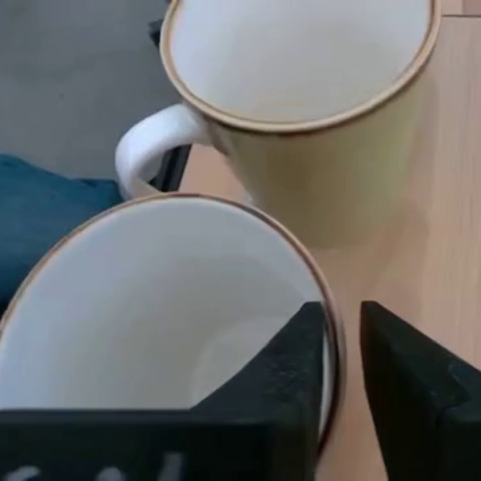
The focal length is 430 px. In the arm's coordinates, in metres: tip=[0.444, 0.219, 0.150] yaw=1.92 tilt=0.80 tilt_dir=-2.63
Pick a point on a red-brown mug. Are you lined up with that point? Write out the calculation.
Red-brown mug: at (147, 321)
Spot straight below the gripper: (364, 376)
Error right in the image ≈ -0.065 m
Error up in the image ≈ 0.007 m
Image right, in the arm's axes = (cos(yaw), sin(yaw)) = (cos(1.92), sin(1.92)) = (-0.342, 0.940)
Image up, in the arm's axes = (-sin(yaw), cos(yaw)) = (-0.940, -0.342)
Move = error right × image right + error up × image up = -0.065 × (-0.342, 0.940) + 0.007 × (-0.940, -0.342) = (0.016, -0.063) m
New position = tip + move = (0.444, 0.219) + (0.016, -0.063) = (0.460, 0.156) m
Length of the move = √(0.016² + (-0.063)²) = 0.065 m
Lined up (within 0.02 m)? 0.065 ≥ 0.02, so no
